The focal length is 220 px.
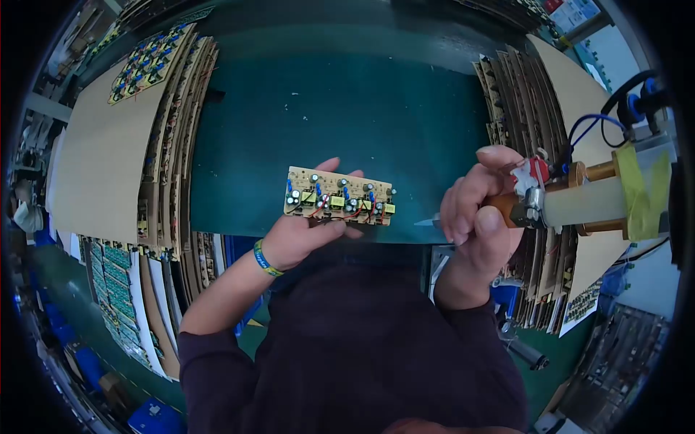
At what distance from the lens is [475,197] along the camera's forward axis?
140mm

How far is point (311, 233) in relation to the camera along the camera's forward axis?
0.26 meters

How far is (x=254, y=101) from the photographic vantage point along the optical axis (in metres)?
0.33

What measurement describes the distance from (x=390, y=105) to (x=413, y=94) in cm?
5.2

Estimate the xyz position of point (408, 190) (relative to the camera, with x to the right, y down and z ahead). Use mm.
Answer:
(98, -37, 345)

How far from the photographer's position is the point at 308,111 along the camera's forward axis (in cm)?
33.5

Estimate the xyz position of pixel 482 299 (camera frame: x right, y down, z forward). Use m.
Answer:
(0.209, 0.131, 0.278)

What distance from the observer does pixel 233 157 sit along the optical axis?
328 millimetres

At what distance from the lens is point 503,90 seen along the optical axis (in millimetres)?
270

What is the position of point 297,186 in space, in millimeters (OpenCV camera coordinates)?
(-59, -34, 262)

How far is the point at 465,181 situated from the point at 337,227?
0.520ft

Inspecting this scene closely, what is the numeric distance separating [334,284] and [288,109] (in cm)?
31.0

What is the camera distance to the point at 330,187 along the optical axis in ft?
0.90

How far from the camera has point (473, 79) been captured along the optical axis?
0.35m

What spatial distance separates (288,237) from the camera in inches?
10.13

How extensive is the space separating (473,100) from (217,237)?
88.6 cm
